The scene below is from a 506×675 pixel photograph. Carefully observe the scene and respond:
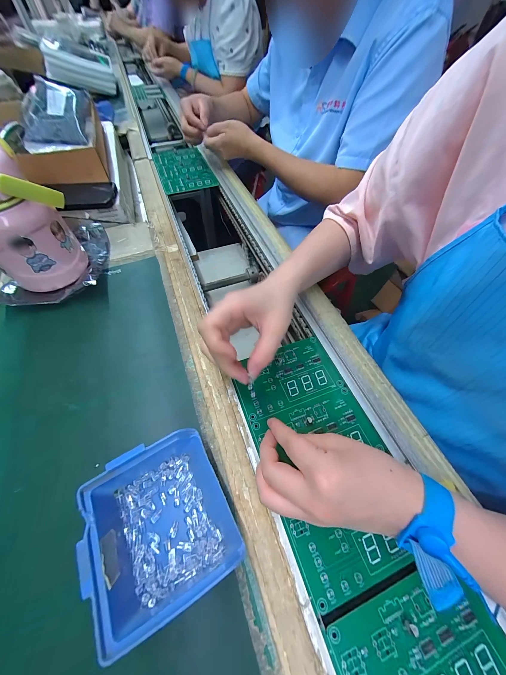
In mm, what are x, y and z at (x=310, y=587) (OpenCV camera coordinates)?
(47, 202, 191)

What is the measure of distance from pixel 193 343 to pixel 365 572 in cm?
27.4

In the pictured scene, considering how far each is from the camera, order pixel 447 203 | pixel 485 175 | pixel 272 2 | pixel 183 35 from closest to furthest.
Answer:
pixel 485 175
pixel 447 203
pixel 272 2
pixel 183 35

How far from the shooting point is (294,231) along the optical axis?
703 millimetres

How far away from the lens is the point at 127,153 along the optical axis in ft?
2.587

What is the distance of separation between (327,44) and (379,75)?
24.5 centimetres

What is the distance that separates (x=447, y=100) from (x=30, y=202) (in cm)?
42.8

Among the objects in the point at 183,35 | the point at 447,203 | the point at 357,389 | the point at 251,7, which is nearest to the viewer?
the point at 447,203

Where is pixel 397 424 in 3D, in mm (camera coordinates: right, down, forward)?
(155, 93, 253)

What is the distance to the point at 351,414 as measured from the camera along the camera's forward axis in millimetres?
267

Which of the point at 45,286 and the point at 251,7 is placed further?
the point at 251,7

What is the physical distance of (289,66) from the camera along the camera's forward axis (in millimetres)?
534

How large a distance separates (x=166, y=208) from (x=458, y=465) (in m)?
0.606

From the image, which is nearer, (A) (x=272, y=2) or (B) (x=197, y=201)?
(A) (x=272, y=2)

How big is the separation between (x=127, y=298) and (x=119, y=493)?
0.247 meters

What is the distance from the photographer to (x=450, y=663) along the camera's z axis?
171 mm

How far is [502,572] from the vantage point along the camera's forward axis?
162mm

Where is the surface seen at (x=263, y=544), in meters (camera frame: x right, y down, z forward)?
(0.009, 0.172, 0.197)

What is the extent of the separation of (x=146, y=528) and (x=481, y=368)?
320mm

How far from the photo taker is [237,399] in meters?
0.272

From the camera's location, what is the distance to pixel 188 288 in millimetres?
360

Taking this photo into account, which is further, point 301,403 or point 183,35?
point 183,35

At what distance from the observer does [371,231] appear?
0.306 m
